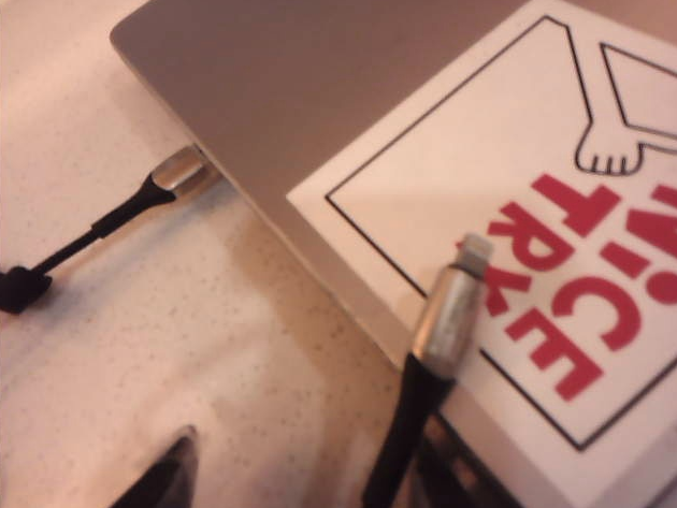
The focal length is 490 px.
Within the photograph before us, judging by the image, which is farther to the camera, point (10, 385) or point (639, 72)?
point (10, 385)

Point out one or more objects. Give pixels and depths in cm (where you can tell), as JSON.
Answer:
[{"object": "charging cable", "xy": [450, 320]}, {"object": "laptop", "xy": [306, 93], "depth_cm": 14.4}]

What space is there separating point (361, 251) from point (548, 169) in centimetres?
4.5

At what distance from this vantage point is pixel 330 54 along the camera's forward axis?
15.0cm

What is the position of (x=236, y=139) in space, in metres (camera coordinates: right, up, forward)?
(-0.030, 0.034, 0.143)

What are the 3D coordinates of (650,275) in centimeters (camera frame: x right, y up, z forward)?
(5.8, -0.4, 9.0)

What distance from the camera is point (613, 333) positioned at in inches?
3.40

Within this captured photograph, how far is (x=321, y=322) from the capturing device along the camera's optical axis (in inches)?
5.07

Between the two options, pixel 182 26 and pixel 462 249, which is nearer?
pixel 462 249

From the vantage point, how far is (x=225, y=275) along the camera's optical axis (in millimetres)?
146

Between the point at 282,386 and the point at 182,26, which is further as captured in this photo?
the point at 182,26

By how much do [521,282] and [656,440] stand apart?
0.111 feet

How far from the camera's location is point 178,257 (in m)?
0.155

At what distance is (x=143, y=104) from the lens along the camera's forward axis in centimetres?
20.3

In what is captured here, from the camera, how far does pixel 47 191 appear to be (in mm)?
192

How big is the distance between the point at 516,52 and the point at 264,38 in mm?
82

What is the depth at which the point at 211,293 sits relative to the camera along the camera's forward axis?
0.474 ft

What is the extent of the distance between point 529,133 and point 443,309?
5.3 centimetres
